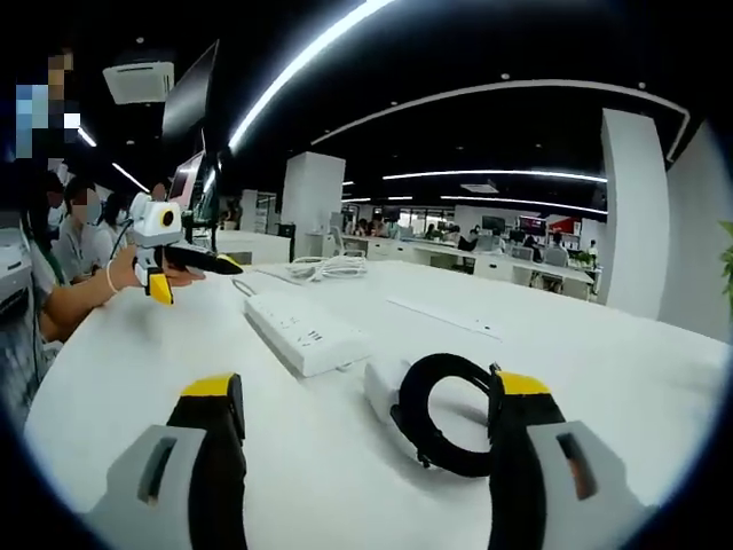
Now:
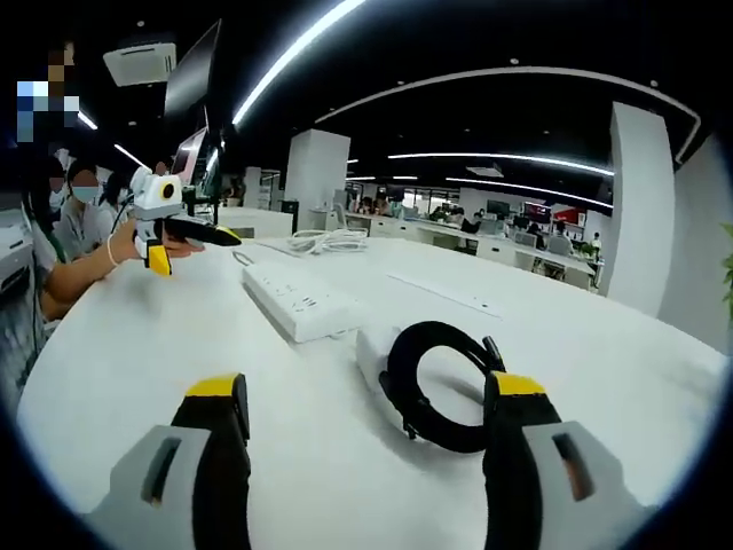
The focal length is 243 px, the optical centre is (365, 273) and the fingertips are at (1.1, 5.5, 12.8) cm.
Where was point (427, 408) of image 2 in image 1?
[440, 439]
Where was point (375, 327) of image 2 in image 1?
[380, 357]
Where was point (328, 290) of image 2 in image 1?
[331, 321]
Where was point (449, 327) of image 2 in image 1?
[458, 357]
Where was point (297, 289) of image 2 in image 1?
[300, 321]
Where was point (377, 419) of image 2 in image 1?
[389, 450]
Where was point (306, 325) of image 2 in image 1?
[313, 360]
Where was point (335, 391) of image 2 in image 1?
[342, 422]
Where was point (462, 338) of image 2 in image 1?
[469, 367]
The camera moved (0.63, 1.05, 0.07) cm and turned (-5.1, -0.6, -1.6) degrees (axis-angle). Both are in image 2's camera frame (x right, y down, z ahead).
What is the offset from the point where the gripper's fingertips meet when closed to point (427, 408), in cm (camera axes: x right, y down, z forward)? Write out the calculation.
In image 1: (440, 439)
Lens distortion: too large to triangulate
Depth ≈ 11.2 cm
Right of the camera ≈ 3.3 cm
Down from the camera ≈ 7.2 cm
From the fingertips = (right, down, depth) - fingertips = (3.3, 7.2, 11.2) - (1.1, 5.5, 12.8) = (2.2, 1.7, -1.6) cm
Is that point where the fingertips would close? maybe
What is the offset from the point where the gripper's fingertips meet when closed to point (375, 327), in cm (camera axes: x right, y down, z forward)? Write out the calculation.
In image 1: (380, 357)
Lens distortion: too large to triangulate
Depth ≈ 18.7 cm
Right of the camera = (x - centre x) * depth / focal length = (375 - 365) * 18.7 / 243 = 0.8 cm
Down from the camera = (y - centre y) * depth / focal length = (327 - 273) * 18.7 / 243 = 4.2 cm
From the fingertips = (right, down, depth) - fingertips = (0.8, 4.2, 18.7) - (1.1, 5.5, 12.8) = (-0.3, -1.3, 5.9) cm
Is that point where the fingertips would close? no
